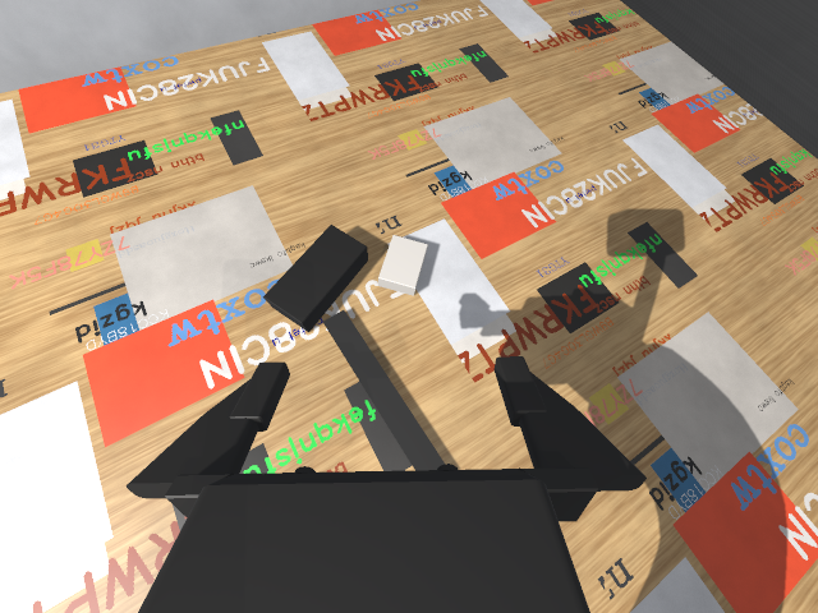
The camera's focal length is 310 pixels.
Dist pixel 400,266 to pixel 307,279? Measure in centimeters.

8.5 cm

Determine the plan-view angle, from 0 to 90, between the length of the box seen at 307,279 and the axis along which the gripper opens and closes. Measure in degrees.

56°

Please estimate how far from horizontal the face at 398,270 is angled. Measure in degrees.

0°

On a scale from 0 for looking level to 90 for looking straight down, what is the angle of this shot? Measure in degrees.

68°

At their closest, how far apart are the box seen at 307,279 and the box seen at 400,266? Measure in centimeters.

1.8 cm

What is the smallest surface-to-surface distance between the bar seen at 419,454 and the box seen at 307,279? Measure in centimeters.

0.6 cm

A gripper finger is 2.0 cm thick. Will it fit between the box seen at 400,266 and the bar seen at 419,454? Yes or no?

Yes

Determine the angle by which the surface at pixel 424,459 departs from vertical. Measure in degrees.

90°

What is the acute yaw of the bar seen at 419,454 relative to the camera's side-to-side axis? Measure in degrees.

55°

